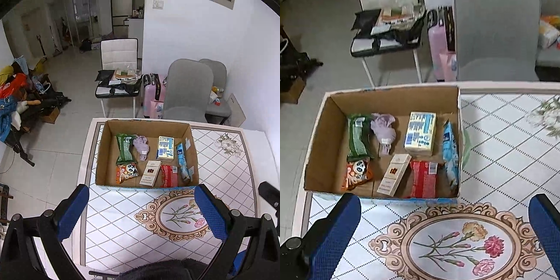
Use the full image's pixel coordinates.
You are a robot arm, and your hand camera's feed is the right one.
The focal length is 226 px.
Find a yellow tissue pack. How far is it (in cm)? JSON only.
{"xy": [422, 132], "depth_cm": 50.8}
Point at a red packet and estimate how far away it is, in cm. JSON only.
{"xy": [424, 183], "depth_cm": 46.6}
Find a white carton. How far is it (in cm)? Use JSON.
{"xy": [394, 174], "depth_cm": 48.6}
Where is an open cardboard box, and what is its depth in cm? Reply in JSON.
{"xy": [318, 138], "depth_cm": 47.5}
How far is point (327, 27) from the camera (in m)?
2.150
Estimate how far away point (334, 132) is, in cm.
54.7
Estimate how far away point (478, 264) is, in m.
0.412
